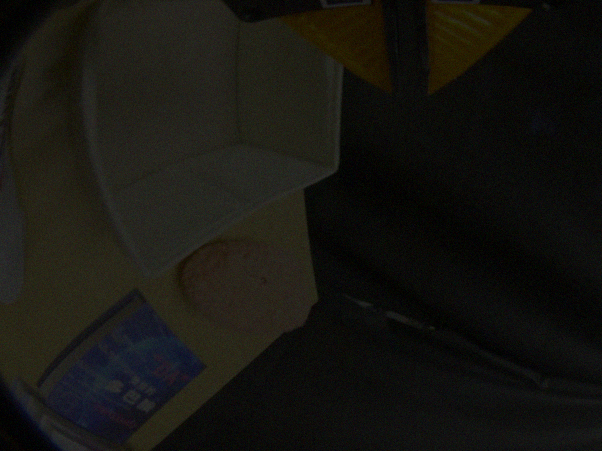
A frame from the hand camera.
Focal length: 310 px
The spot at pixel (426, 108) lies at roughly 44.7 cm from the camera.
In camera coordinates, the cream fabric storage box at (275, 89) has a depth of 29.2 cm.
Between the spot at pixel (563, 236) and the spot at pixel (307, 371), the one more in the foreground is the spot at pixel (563, 236).
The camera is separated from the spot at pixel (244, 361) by 56.1 cm.
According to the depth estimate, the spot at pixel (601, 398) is 35.1 cm from the camera.
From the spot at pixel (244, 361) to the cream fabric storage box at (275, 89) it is 53.2 cm.
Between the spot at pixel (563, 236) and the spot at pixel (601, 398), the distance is 50.1 cm.
